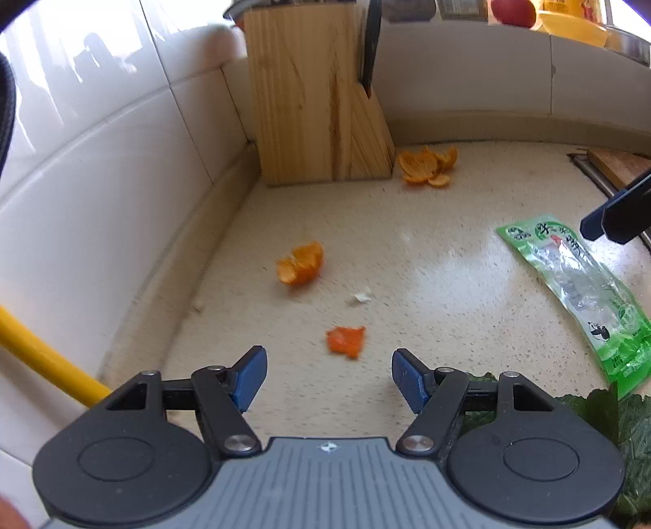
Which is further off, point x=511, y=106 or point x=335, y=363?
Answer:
Point x=511, y=106
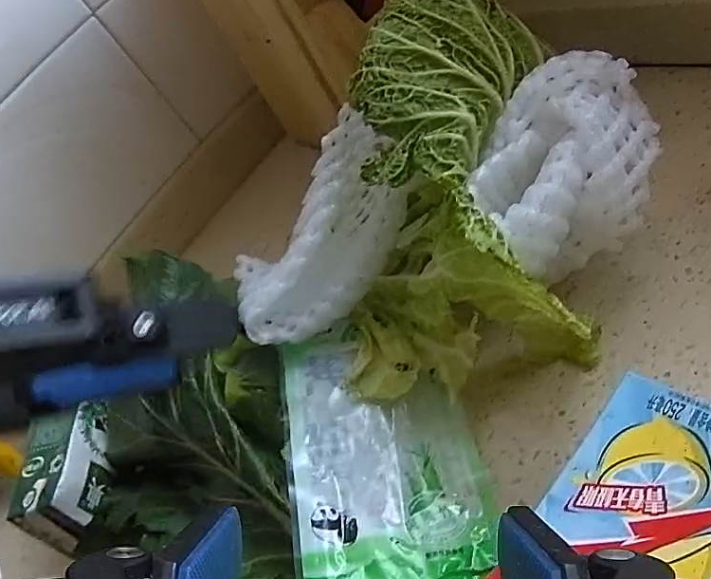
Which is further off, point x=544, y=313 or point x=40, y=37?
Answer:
Point x=40, y=37
